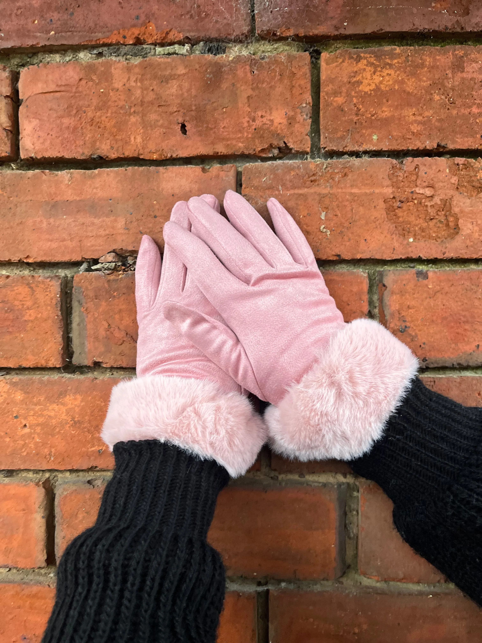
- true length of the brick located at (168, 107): 22.2 centimetres
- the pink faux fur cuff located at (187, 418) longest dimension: 10.9 centimetres
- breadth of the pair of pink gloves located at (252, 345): 20.8 centimetres
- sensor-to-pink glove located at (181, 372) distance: 34.6 centimetres
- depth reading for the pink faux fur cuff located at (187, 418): 31.7 centimetres
